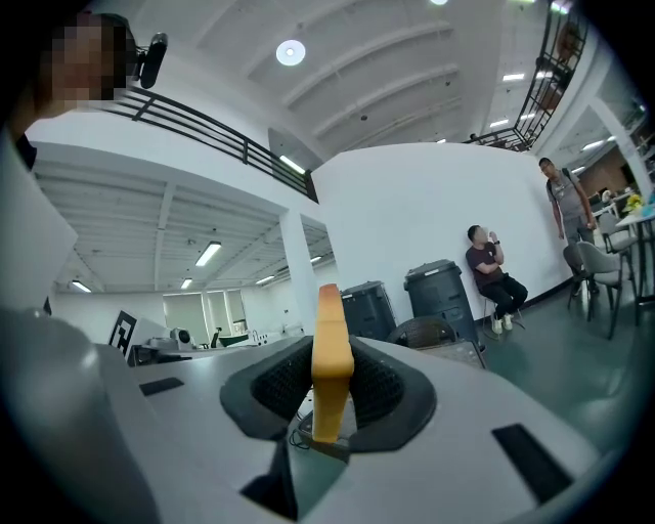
(1) Seen from the camera, which is farther off, the spot at (237, 147) or the spot at (390, 138)?
Solution: The spot at (390, 138).
(2) Seen from the camera, which is farther off, the spot at (185, 256) or the spot at (229, 343)?
Solution: The spot at (229, 343).
(3) Seen from the camera, which is farther off, the spot at (349, 189) or the spot at (277, 309)?
Solution: The spot at (277, 309).
(4) Guess how far the spot at (326, 270) is from the lens. Report lengths in m.
Solution: 5.46 meters.
